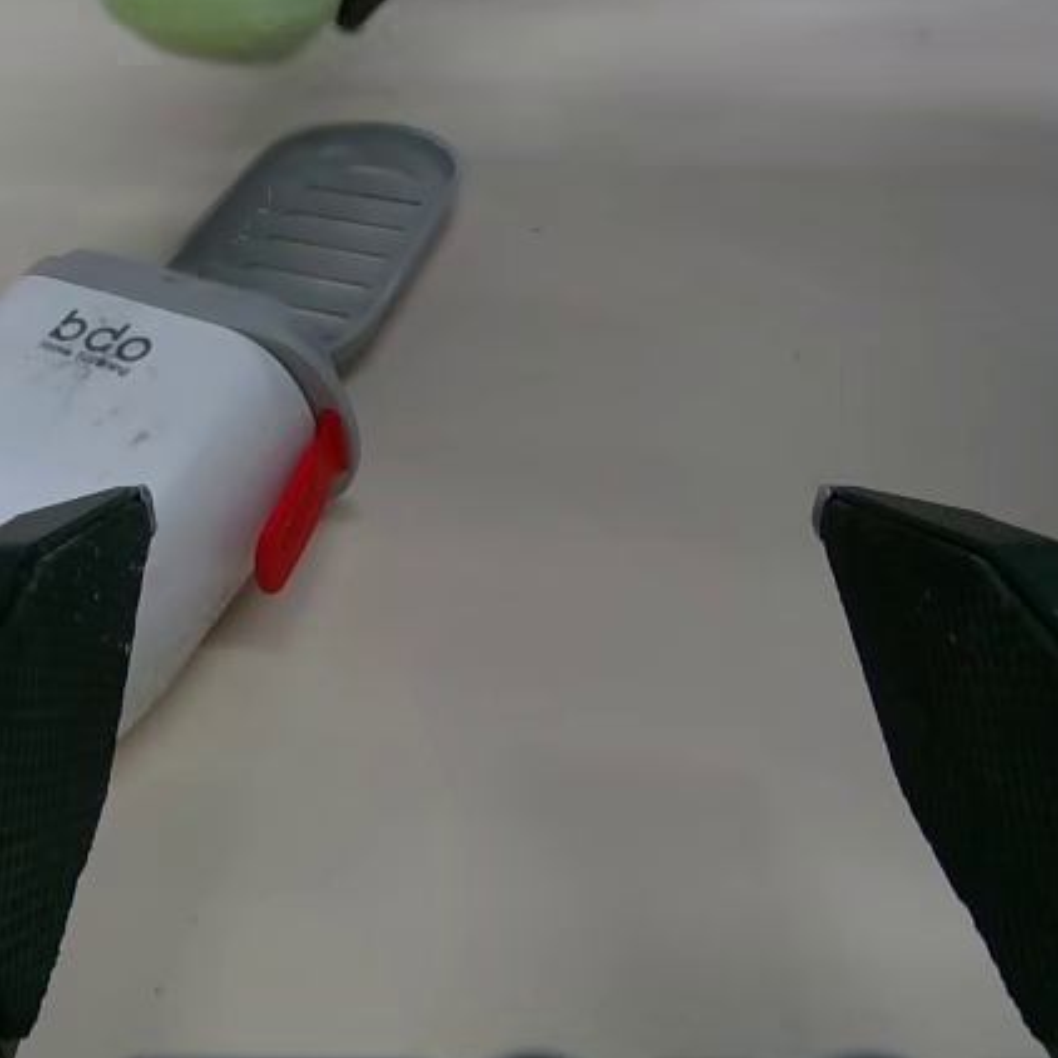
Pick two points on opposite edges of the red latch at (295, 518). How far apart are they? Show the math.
Actual span ~ 3.1 cm
Opposite edges: (261, 587), (342, 423)
Apparent span = sqrt((342 - 261)**2 + (587 - 423)**2) = 183 px
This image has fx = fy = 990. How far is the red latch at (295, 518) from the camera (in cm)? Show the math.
Depth = focal length * actual span / apparent span = 990 * 3.1 / 183 = 16.8 cm
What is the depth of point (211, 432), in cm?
14.9
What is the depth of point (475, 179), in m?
0.258
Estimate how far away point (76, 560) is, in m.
0.081
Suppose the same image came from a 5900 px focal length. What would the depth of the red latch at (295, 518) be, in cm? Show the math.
Depth = focal length * actual span / apparent span = 5900 * 3.1 / 183 = 99.9 cm
